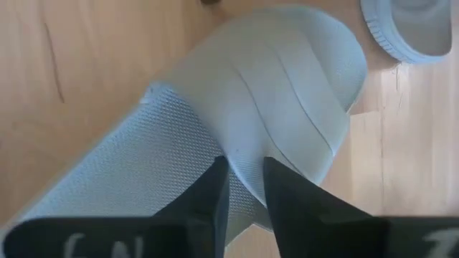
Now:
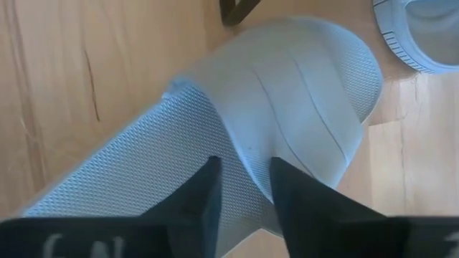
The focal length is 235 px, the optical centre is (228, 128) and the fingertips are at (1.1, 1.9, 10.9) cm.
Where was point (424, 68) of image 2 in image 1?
[405, 58]
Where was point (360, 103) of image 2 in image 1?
[343, 95]
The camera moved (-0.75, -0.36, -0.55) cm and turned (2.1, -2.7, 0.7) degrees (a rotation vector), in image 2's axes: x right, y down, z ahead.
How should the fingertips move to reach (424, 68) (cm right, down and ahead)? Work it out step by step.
Same point in image 1: (405, 58)
Lens distortion: small
With the camera's turn undone = (405, 58) rotated by (-2.1, 2.7, -0.7) degrees = (420, 63)
Shift in y = 63 - 68 = -5 px, too small to triangulate
Depth: about 20.5 cm
Right of the camera: about 17.3 cm
Down from the camera: about -5.3 cm
Offset = (right, down, depth) - fingertips = (17.3, -5.3, 20.5) - (1.1, 1.9, 10.9) = (16.2, -7.2, 9.6) cm
Is that point where the fingertips would close? no
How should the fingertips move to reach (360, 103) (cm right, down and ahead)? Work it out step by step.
Same point in image 1: (343, 95)
Lens distortion: small
With the camera's turn undone = (343, 95) rotated by (-2.1, 2.7, -0.7) degrees = (356, 102)
Shift in x = 356 - 360 = -4 px, too small to triangulate
Depth: about 14.6 cm
Right of the camera = (x - centre x) * depth / focal length = (360 - 228) * 14.6 / 235 = 8.2 cm
Down from the camera = (y - centre y) * depth / focal length = (103 - 128) * 14.6 / 235 = -1.6 cm
Offset = (right, down, depth) - fingertips = (8.2, -1.6, 14.6) - (1.1, 1.9, 10.9) = (7.1, -3.5, 3.7) cm
Is that point where the fingertips would close? no
